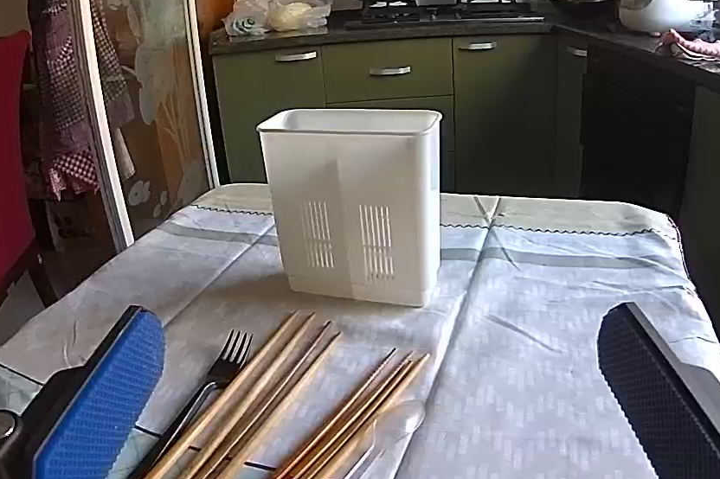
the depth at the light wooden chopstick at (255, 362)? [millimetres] 383 mm
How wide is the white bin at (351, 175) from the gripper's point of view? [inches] 5.5 in
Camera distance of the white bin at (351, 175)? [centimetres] 41.3 cm
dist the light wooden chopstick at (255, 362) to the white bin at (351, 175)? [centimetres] 16.3 cm
